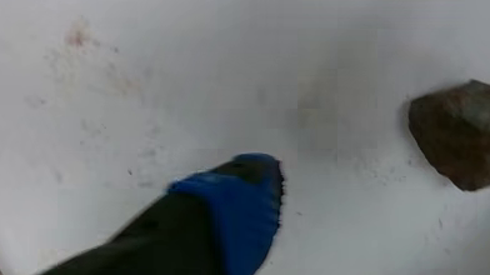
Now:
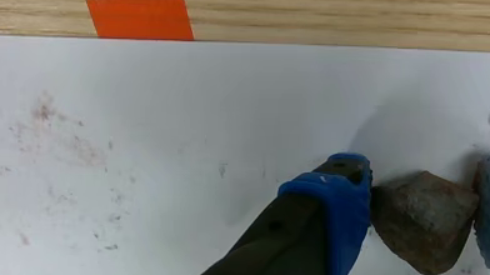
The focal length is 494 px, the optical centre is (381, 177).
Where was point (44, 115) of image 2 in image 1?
[78, 42]
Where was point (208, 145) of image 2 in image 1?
[244, 73]
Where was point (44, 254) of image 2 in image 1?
[78, 192]
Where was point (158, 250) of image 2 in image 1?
hidden
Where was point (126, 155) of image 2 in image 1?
[162, 85]
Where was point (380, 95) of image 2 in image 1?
[421, 18]
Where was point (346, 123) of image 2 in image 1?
[386, 48]
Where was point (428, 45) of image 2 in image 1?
out of view
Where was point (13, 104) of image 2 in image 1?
[47, 31]
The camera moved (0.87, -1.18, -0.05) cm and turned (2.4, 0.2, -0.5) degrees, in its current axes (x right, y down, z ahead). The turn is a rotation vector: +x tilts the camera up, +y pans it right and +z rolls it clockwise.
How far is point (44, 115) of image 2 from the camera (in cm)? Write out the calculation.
Same point in image 1: (78, 42)
Lens distortion: too large to triangulate
Depth by eye ≈ 10.9 cm
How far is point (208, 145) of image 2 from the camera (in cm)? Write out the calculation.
Same point in image 1: (244, 73)
Lens distortion: small
Corrected for the turn = (244, 73) rotated by (-2.4, -0.2, 0.5) degrees = (244, 93)
Parallax in y = 93 - 145 = -52 px
Pixels from centre = 93 - 177 = -84 px
Depth = (focal length · move down - pixels from centre · move ahead) / parallax = (494 · (-1.18) - (-84) · (-0.05)) / (-52) = (-582.92 - 4.2) / (-52) = -587.12 / (-52) = 11.3 cm
